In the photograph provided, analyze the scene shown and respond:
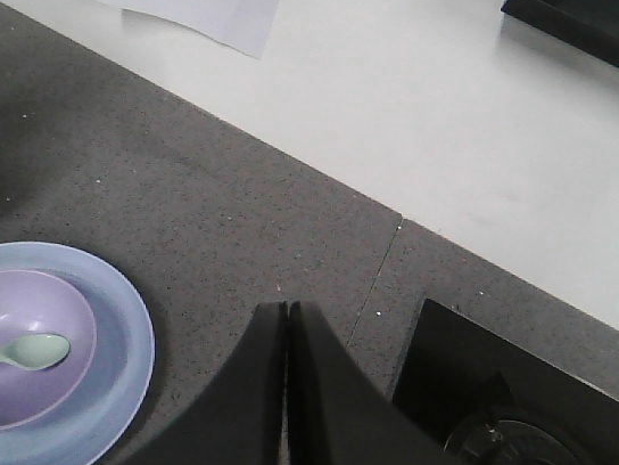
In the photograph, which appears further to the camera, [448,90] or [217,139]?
[217,139]

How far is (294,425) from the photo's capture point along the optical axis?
103 mm

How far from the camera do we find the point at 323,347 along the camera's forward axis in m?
0.10

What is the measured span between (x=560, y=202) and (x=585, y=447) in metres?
0.25

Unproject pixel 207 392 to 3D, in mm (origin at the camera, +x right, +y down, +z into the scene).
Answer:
(-15, 23, 82)

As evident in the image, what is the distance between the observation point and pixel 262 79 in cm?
66.9

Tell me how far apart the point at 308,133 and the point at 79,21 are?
0.33 metres

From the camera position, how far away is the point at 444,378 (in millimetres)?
589

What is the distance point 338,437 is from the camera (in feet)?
0.24

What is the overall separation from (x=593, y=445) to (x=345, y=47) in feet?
1.56

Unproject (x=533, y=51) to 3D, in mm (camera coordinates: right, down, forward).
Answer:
(212, -171, 539)

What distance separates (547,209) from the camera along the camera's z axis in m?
0.65

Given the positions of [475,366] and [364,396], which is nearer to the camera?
[364,396]

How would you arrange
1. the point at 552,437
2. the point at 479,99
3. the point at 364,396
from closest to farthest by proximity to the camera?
1. the point at 364,396
2. the point at 552,437
3. the point at 479,99

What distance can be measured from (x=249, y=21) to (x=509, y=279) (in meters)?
0.44

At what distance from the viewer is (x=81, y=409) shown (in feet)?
1.53

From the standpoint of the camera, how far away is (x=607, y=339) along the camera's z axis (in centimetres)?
69.5

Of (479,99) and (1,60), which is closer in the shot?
(479,99)

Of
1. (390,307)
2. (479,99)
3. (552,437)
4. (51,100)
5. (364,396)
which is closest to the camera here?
(364,396)

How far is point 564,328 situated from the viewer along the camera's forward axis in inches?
27.04

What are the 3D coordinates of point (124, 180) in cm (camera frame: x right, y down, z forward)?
(-21.0, -5.9, 64.0)

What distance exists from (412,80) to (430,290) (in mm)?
240

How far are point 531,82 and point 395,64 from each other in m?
0.14
